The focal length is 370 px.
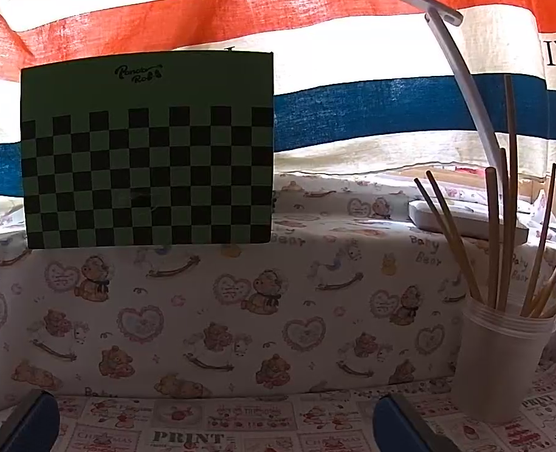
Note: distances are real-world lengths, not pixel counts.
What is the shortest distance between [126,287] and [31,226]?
3.35 inches

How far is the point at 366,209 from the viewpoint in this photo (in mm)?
409

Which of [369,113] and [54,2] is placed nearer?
[54,2]

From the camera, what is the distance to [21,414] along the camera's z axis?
2.76 inches

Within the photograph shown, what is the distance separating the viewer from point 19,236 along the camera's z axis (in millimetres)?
245

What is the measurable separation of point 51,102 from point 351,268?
0.835 ft

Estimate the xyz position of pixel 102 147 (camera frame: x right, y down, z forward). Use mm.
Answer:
(-110, -54, 220)

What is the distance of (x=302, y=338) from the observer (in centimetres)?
29.8

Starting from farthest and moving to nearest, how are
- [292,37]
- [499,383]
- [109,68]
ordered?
[292,37], [499,383], [109,68]

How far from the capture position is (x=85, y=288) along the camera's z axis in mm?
253

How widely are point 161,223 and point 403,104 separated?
1.020 ft

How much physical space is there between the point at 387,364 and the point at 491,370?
0.10 m

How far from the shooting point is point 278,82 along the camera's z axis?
389 mm

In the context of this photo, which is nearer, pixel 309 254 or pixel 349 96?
pixel 309 254

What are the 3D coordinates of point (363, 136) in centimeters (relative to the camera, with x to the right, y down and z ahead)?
(9.8, -10.2, 40.6)

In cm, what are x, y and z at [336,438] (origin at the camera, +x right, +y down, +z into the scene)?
(5.1, 15.9, 25.1)

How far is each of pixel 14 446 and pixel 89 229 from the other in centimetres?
18.6

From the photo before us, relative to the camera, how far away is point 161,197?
0.23 metres

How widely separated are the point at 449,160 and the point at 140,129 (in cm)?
34.7

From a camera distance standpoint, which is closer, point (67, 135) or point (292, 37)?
point (67, 135)

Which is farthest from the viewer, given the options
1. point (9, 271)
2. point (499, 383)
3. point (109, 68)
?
point (499, 383)

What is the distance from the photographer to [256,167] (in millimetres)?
245

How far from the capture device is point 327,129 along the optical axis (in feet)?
1.30
